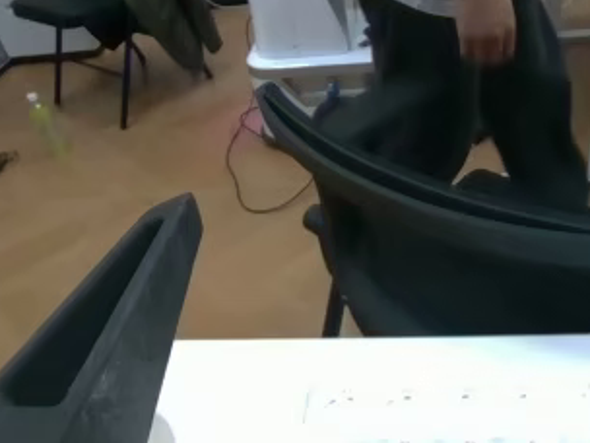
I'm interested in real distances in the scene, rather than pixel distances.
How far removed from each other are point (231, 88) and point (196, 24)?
27.3 cm

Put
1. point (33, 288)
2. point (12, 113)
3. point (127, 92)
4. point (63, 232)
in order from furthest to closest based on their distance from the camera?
point (12, 113)
point (127, 92)
point (63, 232)
point (33, 288)

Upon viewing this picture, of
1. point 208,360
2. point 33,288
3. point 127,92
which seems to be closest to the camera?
point 208,360

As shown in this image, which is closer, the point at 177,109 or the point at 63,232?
the point at 63,232

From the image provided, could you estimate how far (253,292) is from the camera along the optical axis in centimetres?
159.7

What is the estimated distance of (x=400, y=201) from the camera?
19.49 inches

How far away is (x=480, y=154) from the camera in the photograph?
1.862 metres

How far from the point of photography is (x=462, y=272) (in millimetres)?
610

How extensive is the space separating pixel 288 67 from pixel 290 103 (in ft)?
4.270

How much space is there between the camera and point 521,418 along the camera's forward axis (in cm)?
40.7

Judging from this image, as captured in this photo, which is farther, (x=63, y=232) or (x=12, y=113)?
(x=12, y=113)

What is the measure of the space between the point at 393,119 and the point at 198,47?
1764mm

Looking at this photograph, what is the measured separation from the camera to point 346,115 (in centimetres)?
86.8

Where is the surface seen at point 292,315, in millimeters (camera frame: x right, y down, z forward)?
(-1, 225, 1507)

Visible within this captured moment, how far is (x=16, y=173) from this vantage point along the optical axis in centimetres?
227.8

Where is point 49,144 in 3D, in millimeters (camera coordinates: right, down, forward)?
(-821, -259, 2296)

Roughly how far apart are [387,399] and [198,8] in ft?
7.410

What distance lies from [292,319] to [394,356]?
3.394 ft

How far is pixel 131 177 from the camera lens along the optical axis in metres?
2.122

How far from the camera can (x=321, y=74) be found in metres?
1.905

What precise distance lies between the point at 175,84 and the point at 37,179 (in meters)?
0.670

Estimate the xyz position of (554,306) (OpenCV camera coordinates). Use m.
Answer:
(0.233, 0.076, 0.534)

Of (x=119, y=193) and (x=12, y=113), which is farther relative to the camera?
(x=12, y=113)
